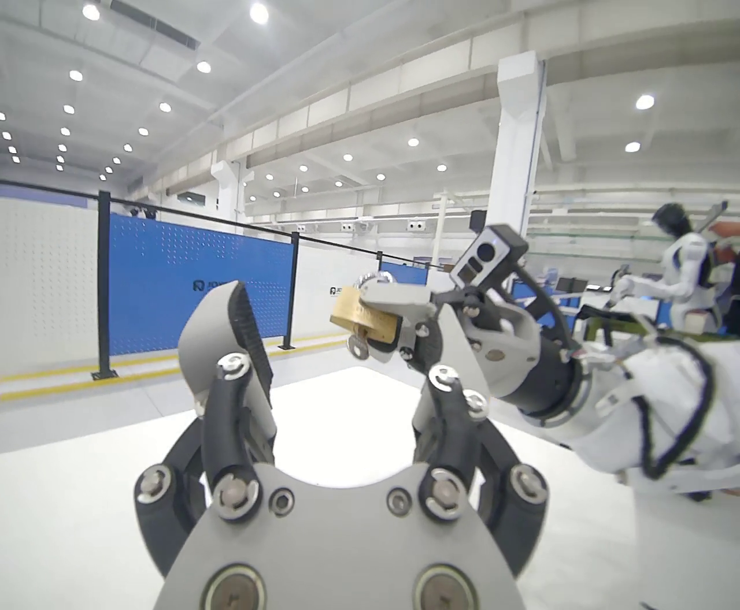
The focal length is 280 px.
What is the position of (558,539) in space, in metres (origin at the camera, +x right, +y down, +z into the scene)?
(0.233, 0.258, 0.283)

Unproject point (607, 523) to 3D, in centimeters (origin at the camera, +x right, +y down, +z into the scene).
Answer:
(31.8, 26.5, 30.6)

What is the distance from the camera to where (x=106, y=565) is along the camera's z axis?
208mm

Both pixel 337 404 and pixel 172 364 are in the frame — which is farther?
pixel 172 364

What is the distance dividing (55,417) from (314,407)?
1560mm

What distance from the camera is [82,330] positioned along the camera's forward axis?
5.288 feet

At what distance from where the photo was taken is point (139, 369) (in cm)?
184.7

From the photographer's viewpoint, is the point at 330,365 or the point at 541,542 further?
the point at 330,365

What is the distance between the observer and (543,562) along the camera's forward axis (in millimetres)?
255

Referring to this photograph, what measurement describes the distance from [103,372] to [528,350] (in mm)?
2333

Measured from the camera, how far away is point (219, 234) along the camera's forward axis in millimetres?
2141

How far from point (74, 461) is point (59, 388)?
5.695 ft

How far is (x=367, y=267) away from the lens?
3.64 meters

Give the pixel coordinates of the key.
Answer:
[356,346]

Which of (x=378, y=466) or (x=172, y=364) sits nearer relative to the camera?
(x=378, y=466)

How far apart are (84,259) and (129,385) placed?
800 millimetres

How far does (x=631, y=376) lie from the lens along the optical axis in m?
0.17

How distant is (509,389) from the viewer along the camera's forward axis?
19.2 centimetres
